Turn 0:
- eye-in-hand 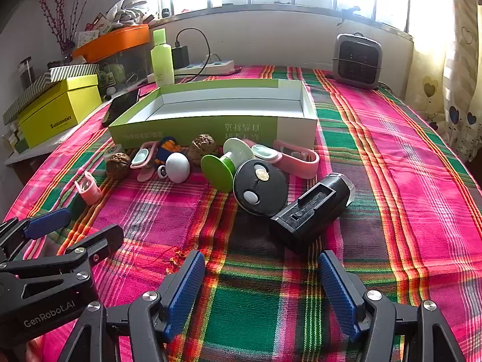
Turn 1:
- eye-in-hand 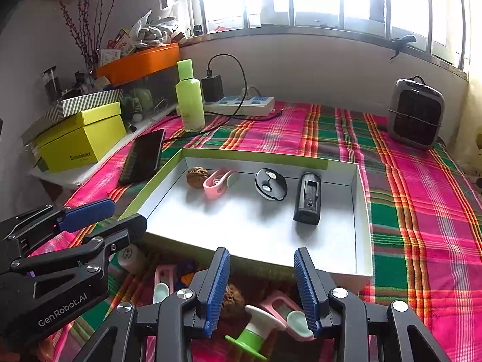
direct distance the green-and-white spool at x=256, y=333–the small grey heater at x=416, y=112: 0.431 meters
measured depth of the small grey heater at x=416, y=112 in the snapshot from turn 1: 0.285 meters
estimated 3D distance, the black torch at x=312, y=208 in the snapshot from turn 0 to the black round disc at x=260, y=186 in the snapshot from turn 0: 0.039 meters
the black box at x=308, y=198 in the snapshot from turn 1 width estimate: 0.025 meters
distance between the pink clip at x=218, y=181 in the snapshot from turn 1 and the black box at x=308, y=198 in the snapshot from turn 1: 0.108 meters
